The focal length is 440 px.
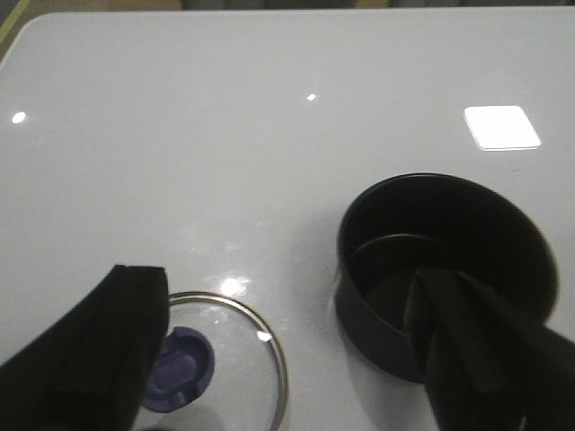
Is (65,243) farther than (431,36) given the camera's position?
No

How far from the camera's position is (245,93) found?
621mm

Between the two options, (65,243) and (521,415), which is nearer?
(521,415)

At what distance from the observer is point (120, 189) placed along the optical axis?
50.0 cm

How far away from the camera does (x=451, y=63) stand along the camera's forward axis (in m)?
0.68

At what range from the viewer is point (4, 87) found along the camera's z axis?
61.4 cm

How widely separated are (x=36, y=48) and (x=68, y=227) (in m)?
0.37

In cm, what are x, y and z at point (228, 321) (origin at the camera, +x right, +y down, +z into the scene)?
(-5.4, 11.2, 40.2)

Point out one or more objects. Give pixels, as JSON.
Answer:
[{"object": "dark glass lid", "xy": [234, 359]}]

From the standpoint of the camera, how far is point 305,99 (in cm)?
61.7

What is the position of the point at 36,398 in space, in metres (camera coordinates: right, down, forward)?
(-0.039, 0.031, 0.069)

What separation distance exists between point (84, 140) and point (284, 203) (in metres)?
0.26

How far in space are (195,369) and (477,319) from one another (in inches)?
10.94

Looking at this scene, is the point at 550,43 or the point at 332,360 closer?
the point at 332,360

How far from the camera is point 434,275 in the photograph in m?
0.11

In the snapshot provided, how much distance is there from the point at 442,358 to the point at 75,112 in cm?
59.8

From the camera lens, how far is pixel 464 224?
418mm

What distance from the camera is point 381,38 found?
72.5 centimetres
